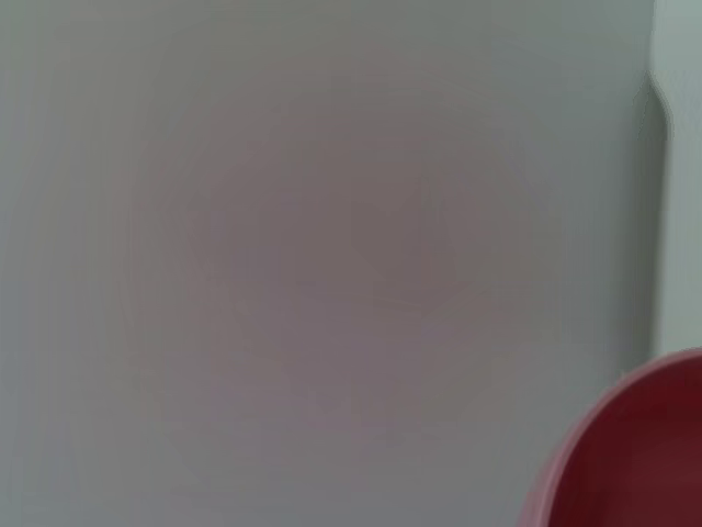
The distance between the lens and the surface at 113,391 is 0.394 meters.
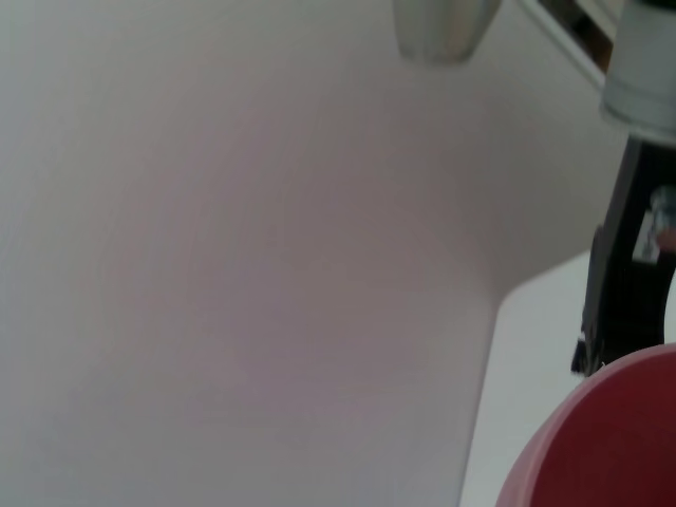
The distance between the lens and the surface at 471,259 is 0.693 meters.
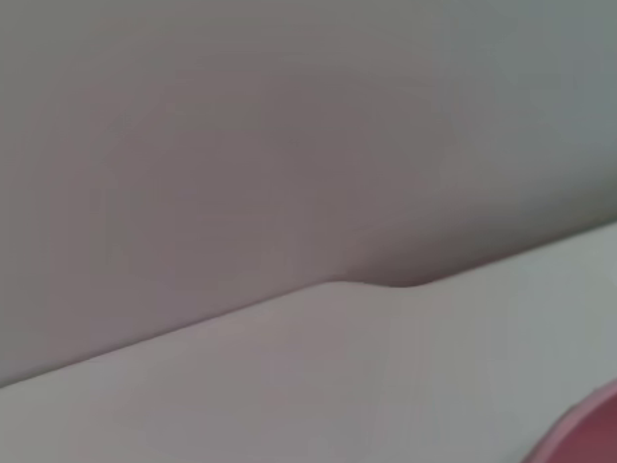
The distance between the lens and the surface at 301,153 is 0.386 meters.
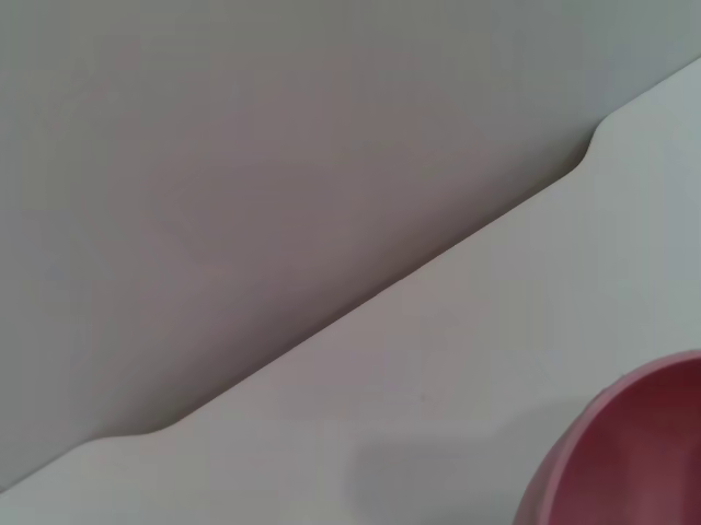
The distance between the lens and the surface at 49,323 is 0.320 meters.
